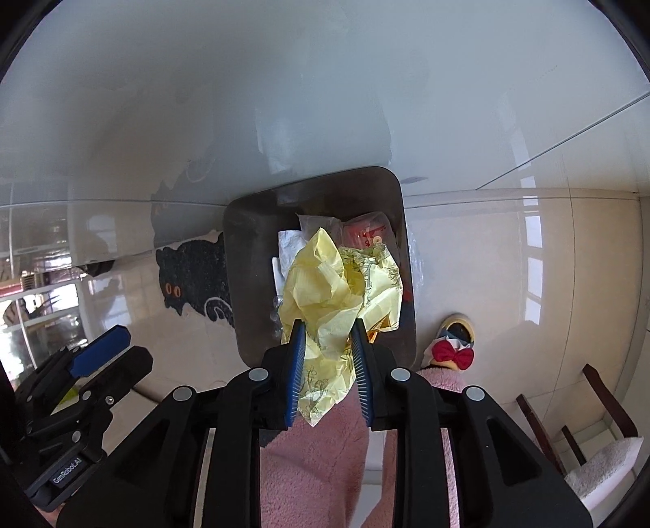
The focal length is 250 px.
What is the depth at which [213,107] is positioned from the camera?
8.4 cm

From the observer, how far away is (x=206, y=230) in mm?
636

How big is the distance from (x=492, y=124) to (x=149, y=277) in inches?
45.99

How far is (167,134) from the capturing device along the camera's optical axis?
9.2cm

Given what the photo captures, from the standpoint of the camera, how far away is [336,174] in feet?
0.792

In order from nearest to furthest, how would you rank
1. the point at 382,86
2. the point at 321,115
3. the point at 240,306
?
the point at 382,86, the point at 321,115, the point at 240,306

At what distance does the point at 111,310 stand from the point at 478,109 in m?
1.720

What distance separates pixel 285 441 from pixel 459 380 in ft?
1.281

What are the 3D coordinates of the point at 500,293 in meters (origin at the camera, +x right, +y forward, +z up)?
(0.440, 0.509, -0.066)

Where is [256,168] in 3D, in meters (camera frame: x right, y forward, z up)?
(-0.055, 0.188, 0.080)

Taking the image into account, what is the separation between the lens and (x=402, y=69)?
73mm

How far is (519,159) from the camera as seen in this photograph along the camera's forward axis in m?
0.197

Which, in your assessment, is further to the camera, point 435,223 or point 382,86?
point 435,223

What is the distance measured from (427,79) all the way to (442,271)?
534 millimetres

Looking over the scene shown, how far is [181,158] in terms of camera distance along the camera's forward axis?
127 mm

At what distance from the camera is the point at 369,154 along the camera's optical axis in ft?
0.622

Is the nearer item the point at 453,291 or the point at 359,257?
the point at 359,257
